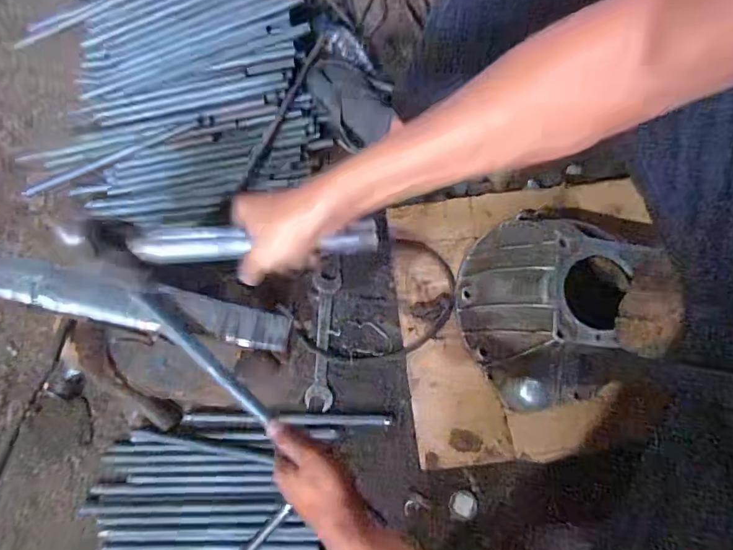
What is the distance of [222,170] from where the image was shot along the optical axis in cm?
82.1

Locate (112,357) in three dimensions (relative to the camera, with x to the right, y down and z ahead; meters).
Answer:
(-0.340, 0.110, 0.623)

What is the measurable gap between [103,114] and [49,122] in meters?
0.152

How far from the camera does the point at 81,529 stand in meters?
0.725

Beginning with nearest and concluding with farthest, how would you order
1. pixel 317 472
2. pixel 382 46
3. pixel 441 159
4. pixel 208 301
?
1. pixel 441 159
2. pixel 317 472
3. pixel 208 301
4. pixel 382 46

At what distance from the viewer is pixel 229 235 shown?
1.350 ft

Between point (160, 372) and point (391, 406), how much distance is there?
1.201ft

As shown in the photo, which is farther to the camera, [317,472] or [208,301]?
[208,301]

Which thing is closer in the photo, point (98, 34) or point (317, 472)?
point (317, 472)

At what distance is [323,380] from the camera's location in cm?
78.3

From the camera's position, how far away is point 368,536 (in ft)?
1.226

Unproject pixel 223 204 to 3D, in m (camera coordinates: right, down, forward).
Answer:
(-0.243, -0.120, 0.802)

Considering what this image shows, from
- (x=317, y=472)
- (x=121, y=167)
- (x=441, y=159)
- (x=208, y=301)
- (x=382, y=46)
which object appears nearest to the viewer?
(x=441, y=159)

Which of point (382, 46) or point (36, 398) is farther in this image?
point (382, 46)

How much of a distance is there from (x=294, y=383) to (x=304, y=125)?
447 millimetres

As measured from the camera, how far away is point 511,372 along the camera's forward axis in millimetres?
752

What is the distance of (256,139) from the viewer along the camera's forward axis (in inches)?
32.75

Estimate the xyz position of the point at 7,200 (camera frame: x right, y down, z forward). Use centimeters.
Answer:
(-67.0, -13.8, 86.1)

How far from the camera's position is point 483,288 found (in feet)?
2.491

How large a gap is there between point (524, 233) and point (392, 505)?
47.5 centimetres

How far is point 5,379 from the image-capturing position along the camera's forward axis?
0.783 m

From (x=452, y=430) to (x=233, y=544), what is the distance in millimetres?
378

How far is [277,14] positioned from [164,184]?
1.157ft
